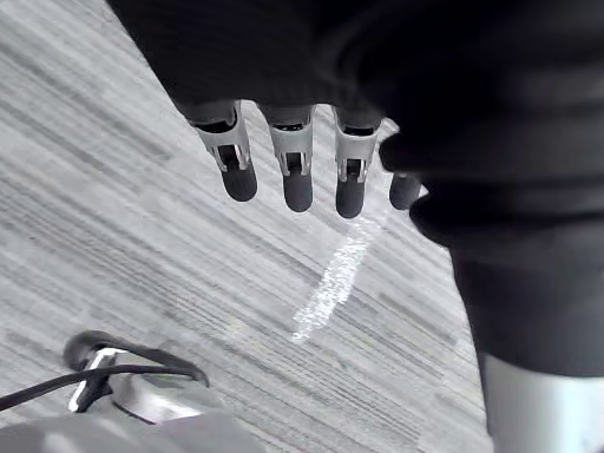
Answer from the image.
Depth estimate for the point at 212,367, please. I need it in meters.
0.538 meters
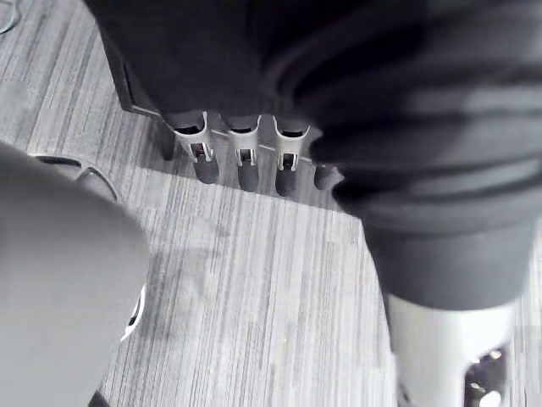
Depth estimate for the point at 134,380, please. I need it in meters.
0.508 meters
